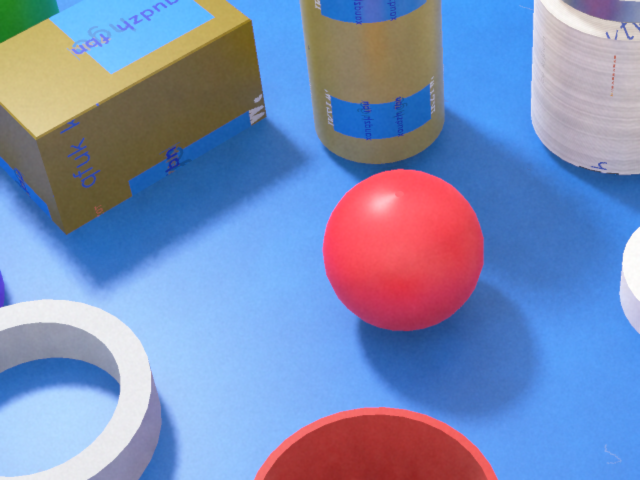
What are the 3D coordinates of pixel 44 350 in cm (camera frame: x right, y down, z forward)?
(-11.7, 4.7, 61.1)

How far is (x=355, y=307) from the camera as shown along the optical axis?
0.580 m

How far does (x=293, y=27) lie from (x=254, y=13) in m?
0.025

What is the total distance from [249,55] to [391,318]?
0.165 m

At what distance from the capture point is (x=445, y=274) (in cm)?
56.6

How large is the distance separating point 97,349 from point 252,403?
0.069 metres

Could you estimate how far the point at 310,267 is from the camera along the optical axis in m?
0.637

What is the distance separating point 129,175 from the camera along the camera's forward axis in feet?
2.188

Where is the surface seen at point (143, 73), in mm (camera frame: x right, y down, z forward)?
(-79, -74, 641)

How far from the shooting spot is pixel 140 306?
0.630 metres

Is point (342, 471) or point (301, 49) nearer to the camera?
point (342, 471)

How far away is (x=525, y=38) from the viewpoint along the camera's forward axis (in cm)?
72.9

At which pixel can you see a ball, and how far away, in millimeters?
(403, 250), 561 millimeters

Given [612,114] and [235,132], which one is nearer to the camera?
[612,114]

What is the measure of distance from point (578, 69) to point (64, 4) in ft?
1.003

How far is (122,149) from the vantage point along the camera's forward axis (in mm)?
654

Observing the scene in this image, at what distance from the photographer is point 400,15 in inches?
23.94

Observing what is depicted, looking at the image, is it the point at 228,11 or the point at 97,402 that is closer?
the point at 97,402
